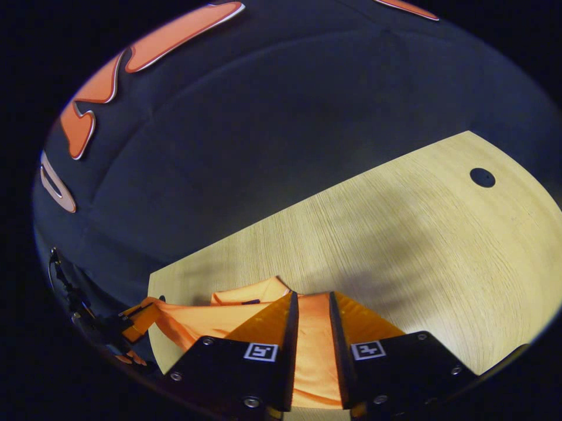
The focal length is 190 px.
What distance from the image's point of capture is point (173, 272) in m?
0.450

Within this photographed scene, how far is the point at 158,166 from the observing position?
220 mm

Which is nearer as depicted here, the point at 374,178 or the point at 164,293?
the point at 374,178

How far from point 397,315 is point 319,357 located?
12.2 centimetres

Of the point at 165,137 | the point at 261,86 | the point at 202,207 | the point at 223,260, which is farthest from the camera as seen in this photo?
the point at 223,260

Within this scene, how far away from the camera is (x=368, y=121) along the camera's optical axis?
0.707 ft

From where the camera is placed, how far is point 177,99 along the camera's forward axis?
0.497 ft

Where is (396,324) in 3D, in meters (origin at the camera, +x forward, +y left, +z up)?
(0.158, -0.135, -0.161)

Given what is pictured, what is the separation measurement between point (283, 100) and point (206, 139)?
0.350 feet

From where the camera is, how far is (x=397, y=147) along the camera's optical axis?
0.881ft

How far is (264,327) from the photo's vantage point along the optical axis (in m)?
0.096

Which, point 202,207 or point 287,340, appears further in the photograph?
point 202,207

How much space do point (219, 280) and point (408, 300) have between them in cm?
34.8

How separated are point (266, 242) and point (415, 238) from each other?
0.878 feet

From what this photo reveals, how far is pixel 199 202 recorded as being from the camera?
293mm

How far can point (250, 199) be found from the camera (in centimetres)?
31.4

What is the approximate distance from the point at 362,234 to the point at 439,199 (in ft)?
0.506

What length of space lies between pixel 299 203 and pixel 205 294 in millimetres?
306

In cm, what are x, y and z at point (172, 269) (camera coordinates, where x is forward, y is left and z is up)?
(45.7, 32.1, -18.8)

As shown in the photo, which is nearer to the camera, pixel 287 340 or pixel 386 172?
pixel 287 340

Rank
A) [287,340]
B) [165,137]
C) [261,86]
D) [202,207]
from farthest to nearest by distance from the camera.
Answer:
[202,207] → [165,137] → [261,86] → [287,340]

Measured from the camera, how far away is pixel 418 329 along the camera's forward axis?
0.136m

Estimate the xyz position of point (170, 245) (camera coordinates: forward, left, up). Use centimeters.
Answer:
(38.1, 26.5, -8.9)
